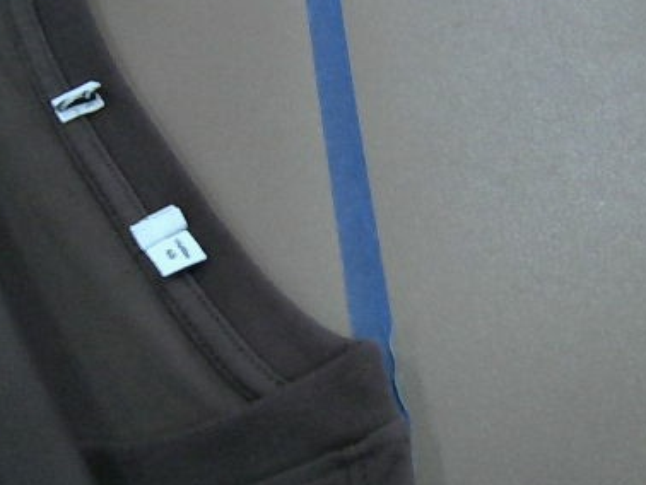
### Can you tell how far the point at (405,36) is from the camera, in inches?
8.9 in

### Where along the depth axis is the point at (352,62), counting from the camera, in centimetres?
22.4 cm

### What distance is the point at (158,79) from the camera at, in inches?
9.0 in

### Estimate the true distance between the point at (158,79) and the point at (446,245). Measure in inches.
3.8 in

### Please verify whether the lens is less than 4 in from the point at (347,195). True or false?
false

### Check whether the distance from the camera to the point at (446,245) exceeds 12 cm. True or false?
true

